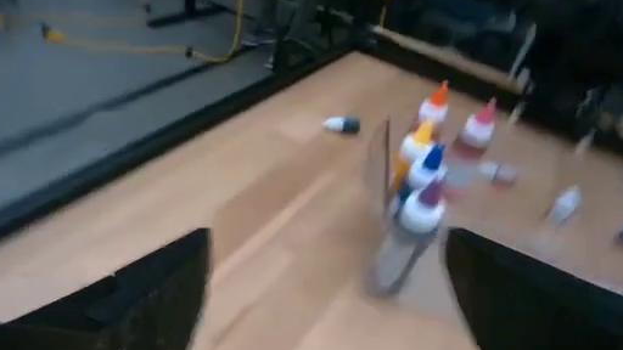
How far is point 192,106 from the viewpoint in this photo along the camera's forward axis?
6.940ft

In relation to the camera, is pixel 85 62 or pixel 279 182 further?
pixel 85 62

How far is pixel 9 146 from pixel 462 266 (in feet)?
6.580

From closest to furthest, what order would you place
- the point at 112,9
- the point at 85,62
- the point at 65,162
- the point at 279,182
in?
the point at 279,182, the point at 65,162, the point at 85,62, the point at 112,9

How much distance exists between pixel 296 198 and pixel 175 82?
82.02 inches

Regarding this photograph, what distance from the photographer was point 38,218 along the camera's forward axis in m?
0.327

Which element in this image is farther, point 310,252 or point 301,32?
point 301,32

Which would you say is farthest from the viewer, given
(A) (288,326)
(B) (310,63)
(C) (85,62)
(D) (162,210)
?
(C) (85,62)

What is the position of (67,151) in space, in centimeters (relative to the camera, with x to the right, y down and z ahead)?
(-106.2, -10.3, 164.2)

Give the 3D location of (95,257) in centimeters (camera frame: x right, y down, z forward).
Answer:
(-18.0, 6.9, 31.5)

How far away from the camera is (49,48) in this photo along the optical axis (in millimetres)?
2286

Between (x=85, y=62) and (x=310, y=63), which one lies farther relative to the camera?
(x=85, y=62)

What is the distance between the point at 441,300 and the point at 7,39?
2.897 metres

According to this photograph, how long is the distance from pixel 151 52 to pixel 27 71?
0.716 meters

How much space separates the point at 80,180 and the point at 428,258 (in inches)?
13.57

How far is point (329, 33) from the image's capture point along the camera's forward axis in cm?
308.3

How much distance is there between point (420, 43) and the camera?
87.8cm

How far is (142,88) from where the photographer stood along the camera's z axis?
2.149 m

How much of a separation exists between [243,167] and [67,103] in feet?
6.205

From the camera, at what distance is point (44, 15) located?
2.610 meters

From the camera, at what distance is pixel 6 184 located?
143.3 centimetres

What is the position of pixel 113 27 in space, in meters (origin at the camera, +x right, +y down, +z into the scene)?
(-1.389, -1.038, 2.676)

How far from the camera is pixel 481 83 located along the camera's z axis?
742mm
